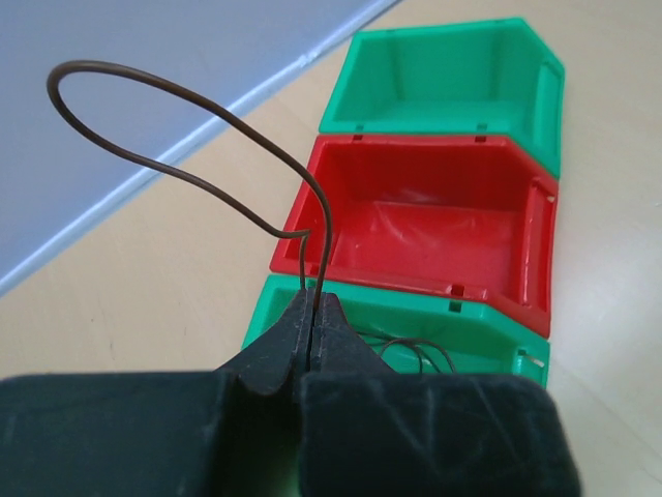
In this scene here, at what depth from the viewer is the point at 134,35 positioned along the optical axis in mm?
396

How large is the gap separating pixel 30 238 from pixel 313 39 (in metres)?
0.419

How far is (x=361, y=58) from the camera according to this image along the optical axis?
356mm

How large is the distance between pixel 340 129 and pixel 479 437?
302 mm

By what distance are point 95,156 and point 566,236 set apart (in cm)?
48.1

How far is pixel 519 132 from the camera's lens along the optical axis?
27.7cm

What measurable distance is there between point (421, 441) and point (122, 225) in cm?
49.5

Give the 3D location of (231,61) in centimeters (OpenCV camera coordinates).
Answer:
(-12.0, -22.5, 46.9)

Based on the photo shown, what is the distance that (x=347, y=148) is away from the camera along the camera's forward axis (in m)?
0.311

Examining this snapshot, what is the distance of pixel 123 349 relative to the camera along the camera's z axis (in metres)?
0.376

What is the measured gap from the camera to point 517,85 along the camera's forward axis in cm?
35.7

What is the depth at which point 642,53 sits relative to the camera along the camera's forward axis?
1.185 feet

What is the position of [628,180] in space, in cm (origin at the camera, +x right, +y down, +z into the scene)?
(22.9, -5.7, 31.1)

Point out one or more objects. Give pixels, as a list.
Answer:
- wire (327, 233)

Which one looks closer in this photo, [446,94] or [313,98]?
[446,94]

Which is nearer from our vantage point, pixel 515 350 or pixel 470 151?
pixel 515 350

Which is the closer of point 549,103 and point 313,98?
point 549,103

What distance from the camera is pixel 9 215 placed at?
1.459ft
